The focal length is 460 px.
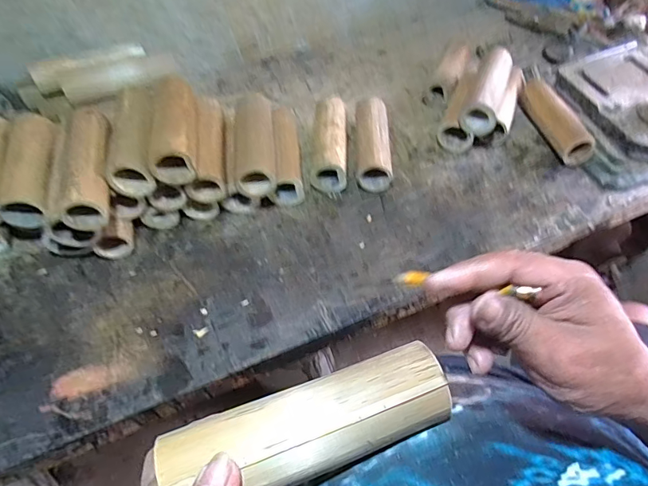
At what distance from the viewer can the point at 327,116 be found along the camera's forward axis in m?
0.78

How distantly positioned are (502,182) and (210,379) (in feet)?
1.72

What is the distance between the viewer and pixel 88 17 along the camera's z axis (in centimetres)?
91.3

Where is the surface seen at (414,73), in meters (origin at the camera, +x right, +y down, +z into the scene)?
(0.193, -0.345, 0.957)

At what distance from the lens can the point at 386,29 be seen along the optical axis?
1083 millimetres

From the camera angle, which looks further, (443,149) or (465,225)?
(443,149)

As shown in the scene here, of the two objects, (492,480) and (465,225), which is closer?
(492,480)

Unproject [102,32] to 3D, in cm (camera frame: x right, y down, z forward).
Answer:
(-38.2, -37.0, 92.9)

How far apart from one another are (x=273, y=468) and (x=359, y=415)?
0.191ft

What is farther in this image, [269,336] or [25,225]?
[25,225]

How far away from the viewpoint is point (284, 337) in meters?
0.59

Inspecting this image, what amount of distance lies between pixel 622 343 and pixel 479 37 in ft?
3.25

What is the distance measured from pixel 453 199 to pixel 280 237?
0.27 meters

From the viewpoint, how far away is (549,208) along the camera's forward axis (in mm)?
665

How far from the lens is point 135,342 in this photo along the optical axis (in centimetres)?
62.2

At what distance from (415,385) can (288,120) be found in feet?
2.01

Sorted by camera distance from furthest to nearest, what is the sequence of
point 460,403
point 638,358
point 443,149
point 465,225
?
point 443,149
point 465,225
point 460,403
point 638,358

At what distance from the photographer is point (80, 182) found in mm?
602

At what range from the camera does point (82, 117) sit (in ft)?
2.24

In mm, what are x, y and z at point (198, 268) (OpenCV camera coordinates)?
(-170, 39, 684)

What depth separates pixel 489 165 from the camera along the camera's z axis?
74.7 cm

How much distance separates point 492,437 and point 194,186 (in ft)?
1.76

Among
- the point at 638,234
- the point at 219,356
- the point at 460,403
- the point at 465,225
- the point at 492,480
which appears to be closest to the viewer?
the point at 492,480
